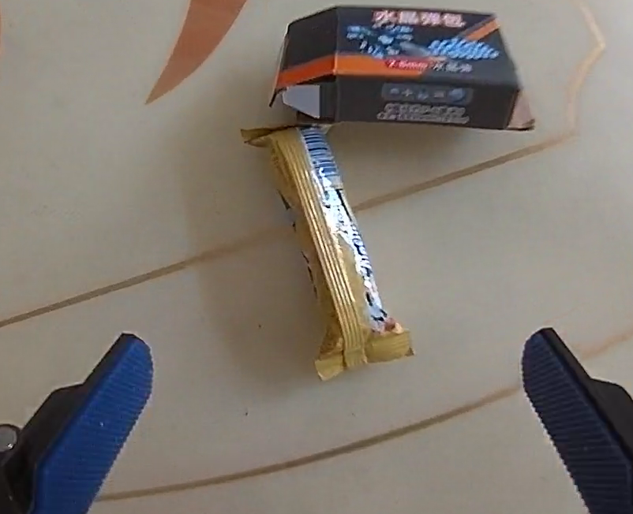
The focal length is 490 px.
distance camera to the surface at (63, 351): 0.215 m.
distance camera to the surface at (418, 426): 0.203 m.
distance camera to the surface at (26, 128): 0.220 m.
distance camera to the surface at (24, 116): 0.220 m.
distance camera to the surface at (282, 161): 0.186 m.
distance camera to the surface at (519, 280): 0.202 m.
d(the surface at (63, 351), the surface at (519, 280)): 0.218 m.
Distance (the surface at (282, 161), the surface at (24, 116)): 0.154 m.
